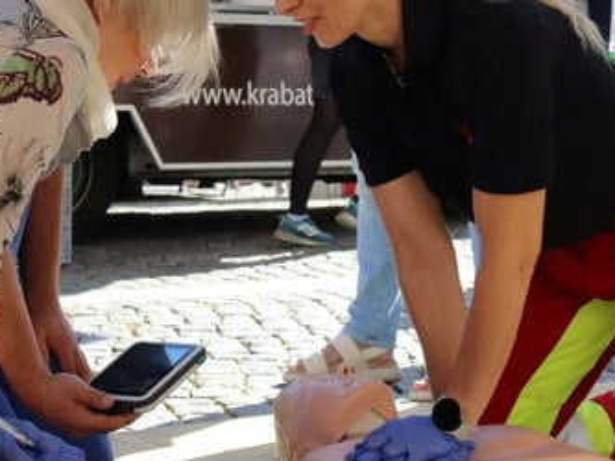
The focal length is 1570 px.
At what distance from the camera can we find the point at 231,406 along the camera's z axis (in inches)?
143

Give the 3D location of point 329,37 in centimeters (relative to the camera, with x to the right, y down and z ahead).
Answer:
(3, -28, 229)

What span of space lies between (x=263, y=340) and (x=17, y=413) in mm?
2084

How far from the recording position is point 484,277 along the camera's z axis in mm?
2269

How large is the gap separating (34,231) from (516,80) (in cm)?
90

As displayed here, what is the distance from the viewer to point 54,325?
2.62 metres

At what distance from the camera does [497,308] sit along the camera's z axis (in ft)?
7.41

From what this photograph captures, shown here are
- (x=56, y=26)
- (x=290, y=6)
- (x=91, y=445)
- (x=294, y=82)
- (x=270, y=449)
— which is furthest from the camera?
(x=294, y=82)

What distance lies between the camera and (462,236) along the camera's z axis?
7.21 metres

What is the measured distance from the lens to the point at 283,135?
21.4ft

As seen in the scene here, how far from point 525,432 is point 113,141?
4.20 metres

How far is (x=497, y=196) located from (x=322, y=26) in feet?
1.14

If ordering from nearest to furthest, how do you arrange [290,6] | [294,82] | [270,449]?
[290,6] → [270,449] → [294,82]

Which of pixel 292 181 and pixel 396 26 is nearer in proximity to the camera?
pixel 396 26

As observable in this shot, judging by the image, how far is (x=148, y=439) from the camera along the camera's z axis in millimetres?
3235

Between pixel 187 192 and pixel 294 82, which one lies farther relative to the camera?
pixel 187 192

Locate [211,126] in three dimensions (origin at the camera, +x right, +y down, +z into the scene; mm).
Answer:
(-387, -421, 6313)

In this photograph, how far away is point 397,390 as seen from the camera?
3761 mm

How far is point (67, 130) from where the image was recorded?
1.83 m

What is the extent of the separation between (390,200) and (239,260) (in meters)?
3.71

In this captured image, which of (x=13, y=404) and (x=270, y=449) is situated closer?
(x=13, y=404)

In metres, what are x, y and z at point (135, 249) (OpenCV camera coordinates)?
(-0.72, 0.08, 6.51)

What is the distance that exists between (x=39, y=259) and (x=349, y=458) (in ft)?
2.24
